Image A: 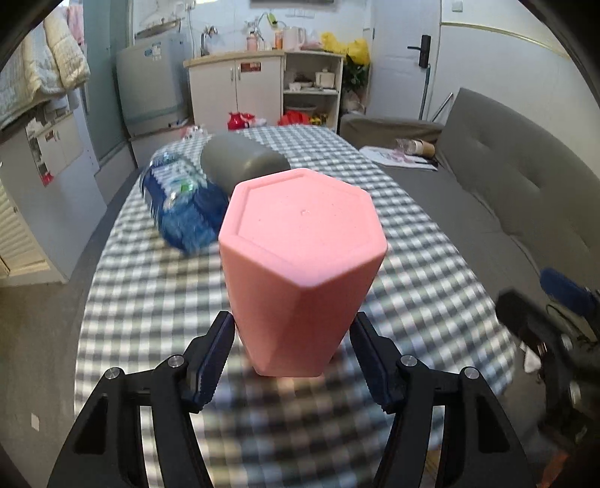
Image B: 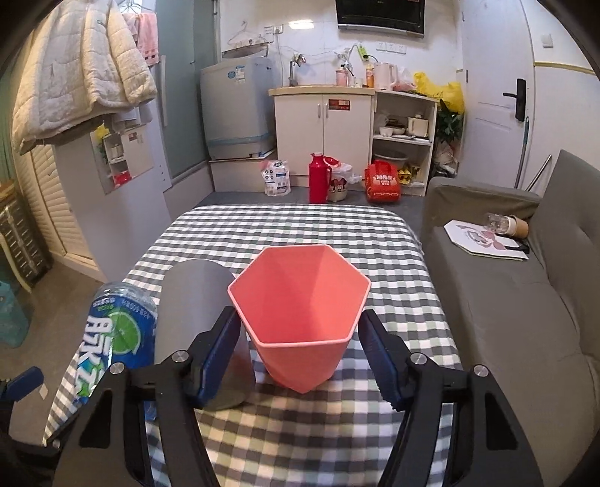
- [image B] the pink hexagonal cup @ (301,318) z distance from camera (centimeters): 16.7
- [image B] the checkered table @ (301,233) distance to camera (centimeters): 32.5
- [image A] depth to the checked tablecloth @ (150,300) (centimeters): 16.8
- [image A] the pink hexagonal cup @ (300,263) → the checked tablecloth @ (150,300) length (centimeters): 16.6
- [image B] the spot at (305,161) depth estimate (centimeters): 167.0
